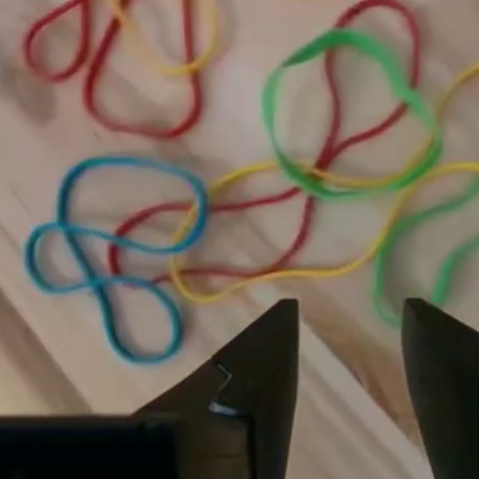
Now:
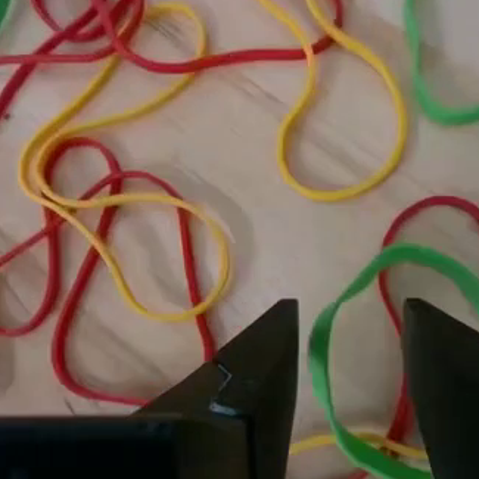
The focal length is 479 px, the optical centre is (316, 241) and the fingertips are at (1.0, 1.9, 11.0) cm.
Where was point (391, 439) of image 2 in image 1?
[317, 168]
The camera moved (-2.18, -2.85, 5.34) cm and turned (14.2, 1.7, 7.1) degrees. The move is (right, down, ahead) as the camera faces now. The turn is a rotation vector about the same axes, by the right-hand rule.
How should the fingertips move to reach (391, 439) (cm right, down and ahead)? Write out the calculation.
Same point in image 1: (317, 168)
Lens distortion: small
With the camera's turn undone = (317, 168) rotated by (-14.2, -1.7, -7.1) degrees = (301, 288)
Disparity in y = 288 − 439 = -151 px
Pixels from centre = 288 − 241 = 47 px
Depth = (focal length × move down − pixels from centre × move ahead) / disparity = (479 × (-2.85) − 47 × 5.34) / (-151) = (-1365.15 − 250.98) / (-151) = -1616.13 / (-151) = 10.7 cm
Right of the camera = (x − centre x) × depth / focal length = (391 − 316) × 10.7 / 479 = 1.7 cm
Down from the camera = (y − centre y) × depth / focal length = (439 − 241) × 10.7 / 479 = 4.4 cm
From the fingertips = (right, down, depth) − fingertips = (1.7, 4.4, 10.7) − (1.0, 1.9, 11.0) = (0.7, 2.5, -0.3) cm
Between the fingers? no
